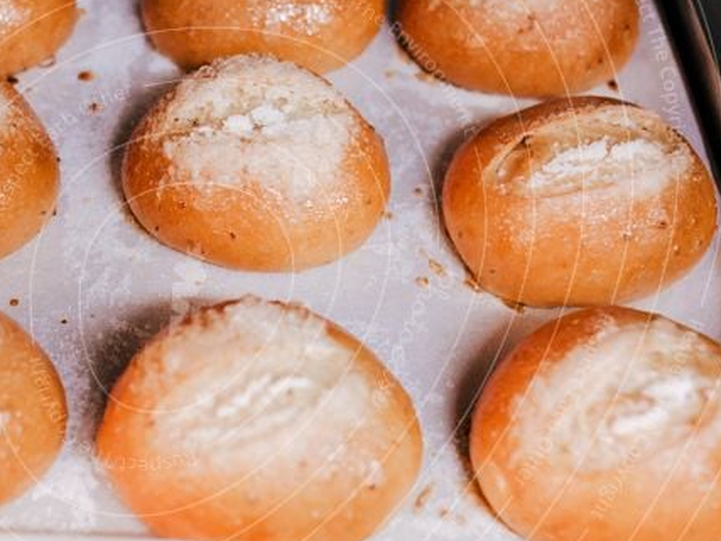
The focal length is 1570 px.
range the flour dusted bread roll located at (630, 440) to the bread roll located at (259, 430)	11.8 centimetres
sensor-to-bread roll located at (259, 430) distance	50.2 centimetres
